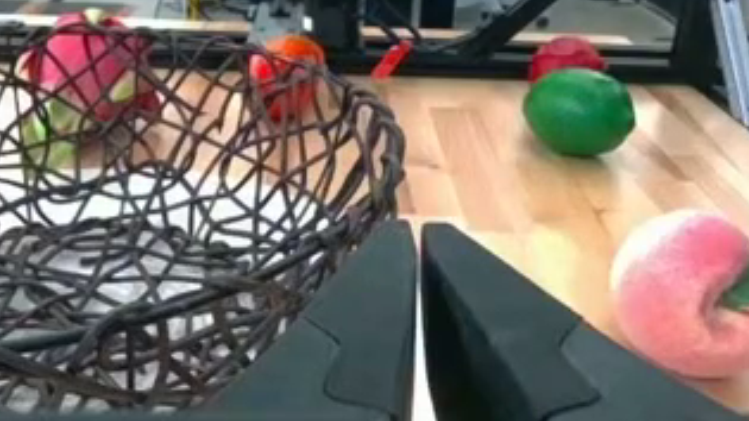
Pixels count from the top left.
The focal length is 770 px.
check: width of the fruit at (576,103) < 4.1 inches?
Yes.

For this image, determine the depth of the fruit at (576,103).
18.6 inches.

